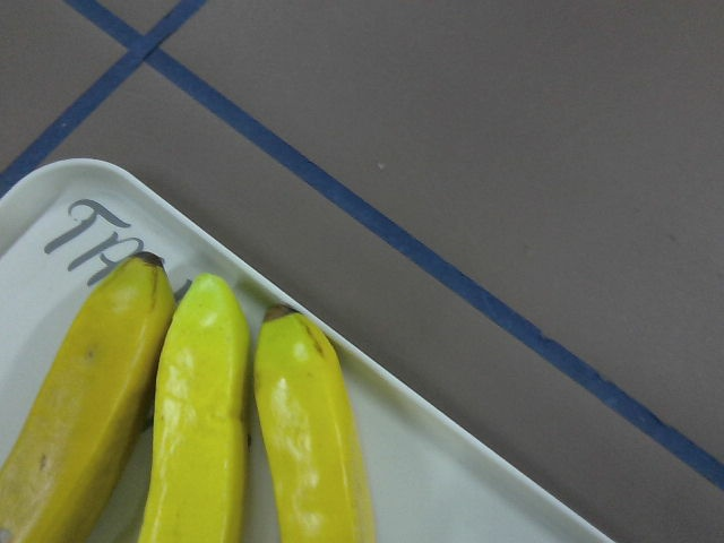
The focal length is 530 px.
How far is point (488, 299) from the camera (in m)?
0.23
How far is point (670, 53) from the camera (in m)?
0.27
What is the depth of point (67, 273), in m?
0.23
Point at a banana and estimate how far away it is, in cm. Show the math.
Pixel: (61, 470)
Edge pixels: (44, 382), (140, 428)
Size in pixels = √((140 − 44)² + (428 − 382)²) = 106 px
Actual size ≈ 3.8 cm
Distance = focal length × actual size / size in pixels = 530 × 3.8 / 106 = 19.0 cm
